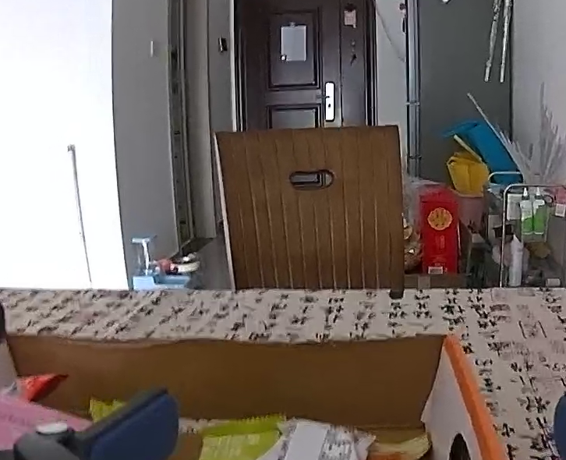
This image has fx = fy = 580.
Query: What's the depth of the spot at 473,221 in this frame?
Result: I'd estimate 2.06 m.
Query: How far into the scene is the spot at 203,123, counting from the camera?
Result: The spot at 203,123 sits about 4.04 m away.
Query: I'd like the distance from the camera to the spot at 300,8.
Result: I'd say 4.52 m.
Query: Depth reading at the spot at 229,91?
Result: 4.59 m, roughly.
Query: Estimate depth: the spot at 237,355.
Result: 0.37 m.
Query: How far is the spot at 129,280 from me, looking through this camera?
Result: I'd estimate 2.91 m.
